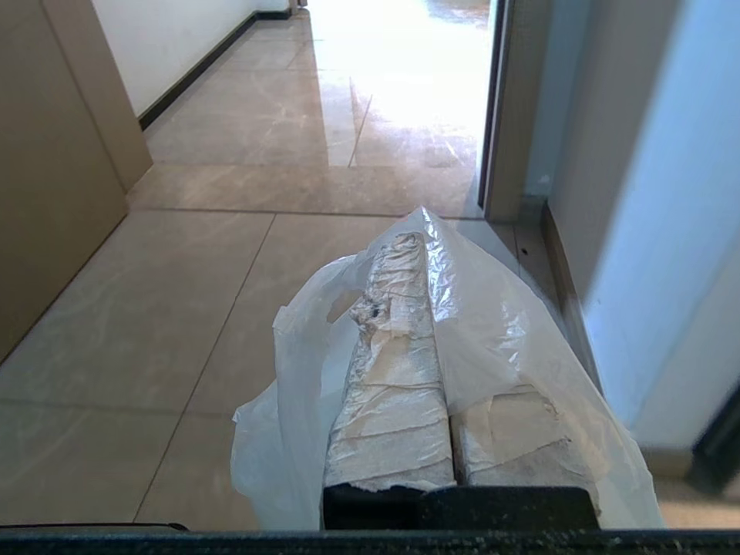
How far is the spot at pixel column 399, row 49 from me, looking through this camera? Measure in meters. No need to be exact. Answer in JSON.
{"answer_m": 2.3}
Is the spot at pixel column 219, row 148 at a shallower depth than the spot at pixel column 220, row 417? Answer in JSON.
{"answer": false}
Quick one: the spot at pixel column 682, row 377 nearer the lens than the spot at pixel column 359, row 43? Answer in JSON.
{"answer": true}
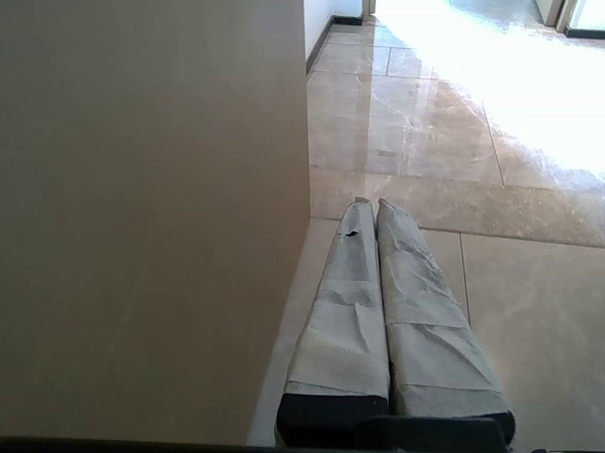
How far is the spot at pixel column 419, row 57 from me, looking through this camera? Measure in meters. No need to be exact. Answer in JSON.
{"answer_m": 2.1}
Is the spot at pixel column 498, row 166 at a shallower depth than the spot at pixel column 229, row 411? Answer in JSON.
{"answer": false}
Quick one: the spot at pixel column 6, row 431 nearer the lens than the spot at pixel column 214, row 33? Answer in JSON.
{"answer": true}
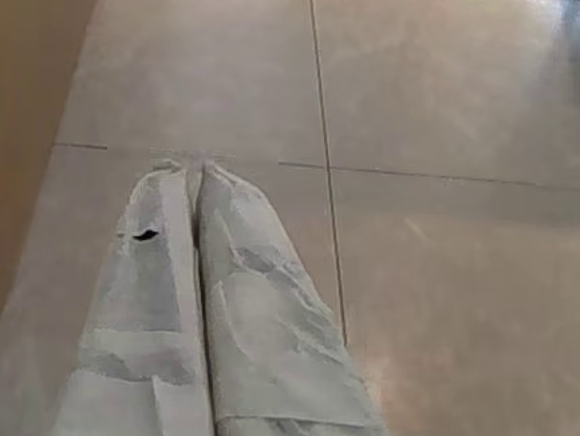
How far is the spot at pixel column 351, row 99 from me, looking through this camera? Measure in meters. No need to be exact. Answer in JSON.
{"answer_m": 1.4}
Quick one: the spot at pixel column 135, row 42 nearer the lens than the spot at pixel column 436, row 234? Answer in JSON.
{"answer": false}
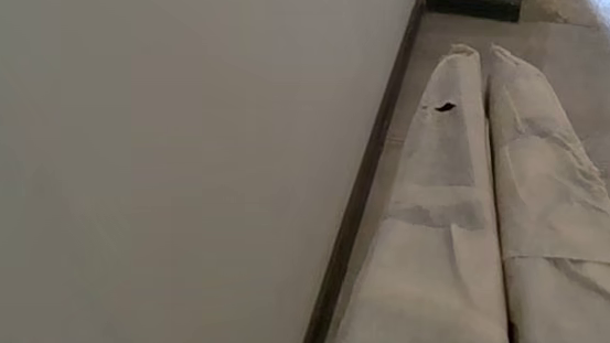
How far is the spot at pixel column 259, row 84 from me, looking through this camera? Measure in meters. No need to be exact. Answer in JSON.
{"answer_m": 0.5}
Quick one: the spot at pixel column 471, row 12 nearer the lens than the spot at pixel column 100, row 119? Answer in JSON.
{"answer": false}
